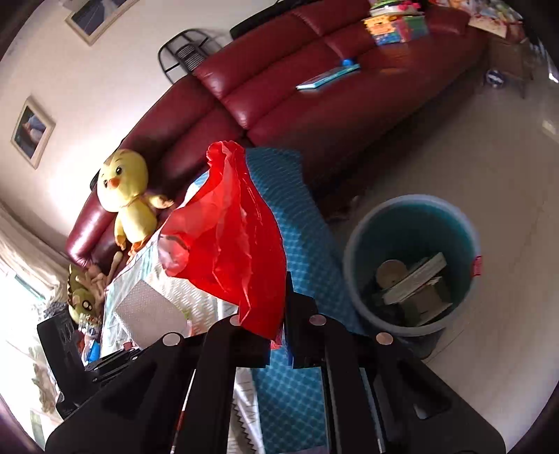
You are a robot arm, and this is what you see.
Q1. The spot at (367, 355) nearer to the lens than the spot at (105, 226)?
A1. Yes.

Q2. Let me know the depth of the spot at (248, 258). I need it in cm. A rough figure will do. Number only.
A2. 8

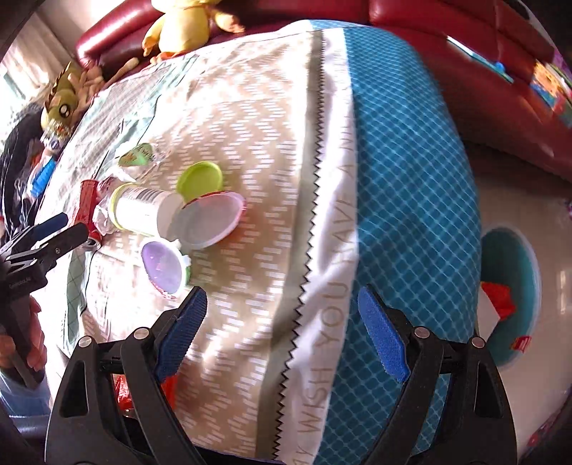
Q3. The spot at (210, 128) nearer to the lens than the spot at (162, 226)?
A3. No.

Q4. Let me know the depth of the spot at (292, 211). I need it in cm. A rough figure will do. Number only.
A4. 21

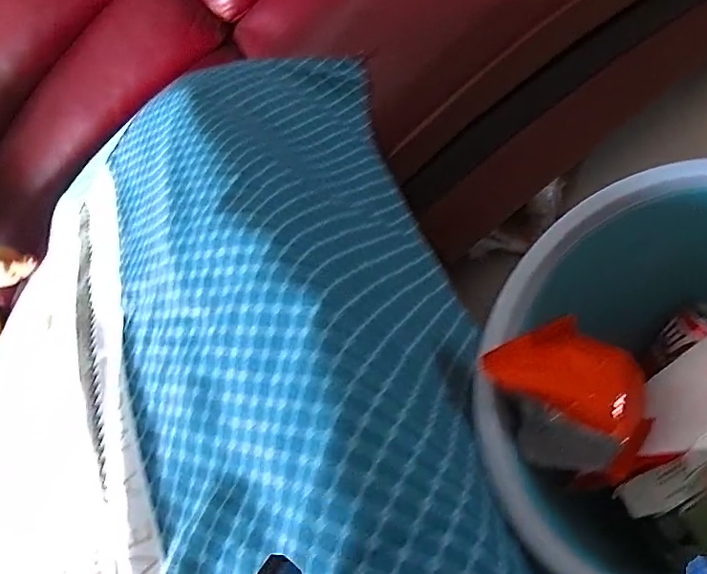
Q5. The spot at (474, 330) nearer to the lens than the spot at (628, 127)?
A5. Yes.

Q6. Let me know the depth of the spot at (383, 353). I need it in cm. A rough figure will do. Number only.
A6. 27

